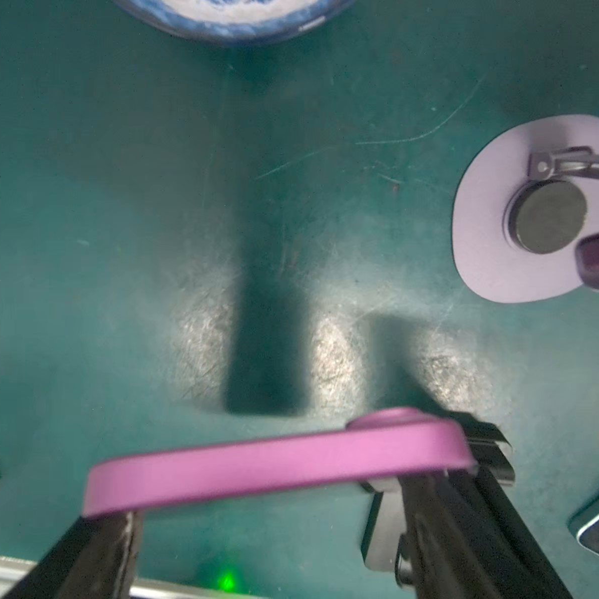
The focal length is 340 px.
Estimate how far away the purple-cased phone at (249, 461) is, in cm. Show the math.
Physical span ≈ 8.0 cm
Edge pixels: (87, 482), (464, 435)
Span in pixels = √((464 − 87)² + (482 − 435)²) = 380 px
Depth = focal length × physical span ÷ span in pixels = 340 × 8.0 ÷ 380 = 7.2 cm
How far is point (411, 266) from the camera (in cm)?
17.2
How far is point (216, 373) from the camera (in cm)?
19.5
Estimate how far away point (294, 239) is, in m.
0.17
